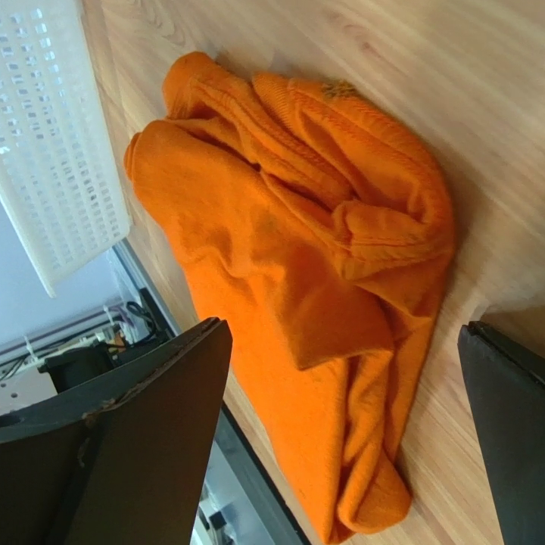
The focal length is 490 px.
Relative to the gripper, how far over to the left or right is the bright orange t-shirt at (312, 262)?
1.1 centimetres to the left
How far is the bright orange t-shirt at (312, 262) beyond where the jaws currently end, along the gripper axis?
2.8 centimetres
